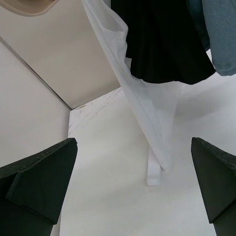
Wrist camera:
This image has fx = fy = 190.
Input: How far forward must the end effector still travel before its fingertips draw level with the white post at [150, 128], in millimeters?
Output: Approx. 140 millimeters
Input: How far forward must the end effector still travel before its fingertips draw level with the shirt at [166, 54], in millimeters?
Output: Approx. 173 millimeters
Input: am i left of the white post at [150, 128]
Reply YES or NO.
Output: YES
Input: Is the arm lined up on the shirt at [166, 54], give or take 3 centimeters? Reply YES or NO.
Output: NO
